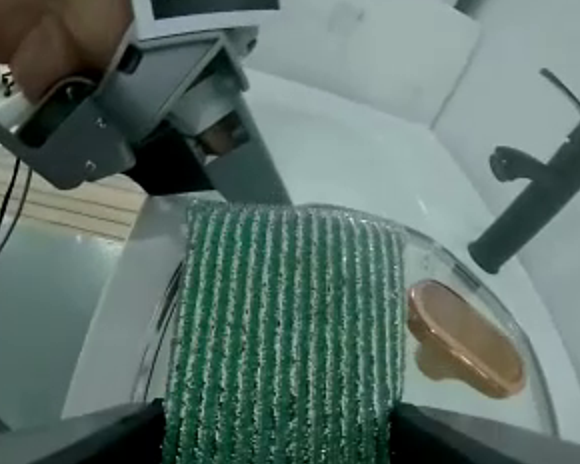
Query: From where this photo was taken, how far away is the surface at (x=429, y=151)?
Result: Looks like 48.8 cm.
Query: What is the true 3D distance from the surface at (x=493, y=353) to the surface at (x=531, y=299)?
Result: That's roughly 23.2 cm.
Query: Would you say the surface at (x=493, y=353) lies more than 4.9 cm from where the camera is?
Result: Yes.
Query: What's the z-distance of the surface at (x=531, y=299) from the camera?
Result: That's 27.9 cm.
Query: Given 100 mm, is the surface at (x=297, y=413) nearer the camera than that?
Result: Yes.
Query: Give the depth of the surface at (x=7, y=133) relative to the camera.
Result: Around 10.5 cm.
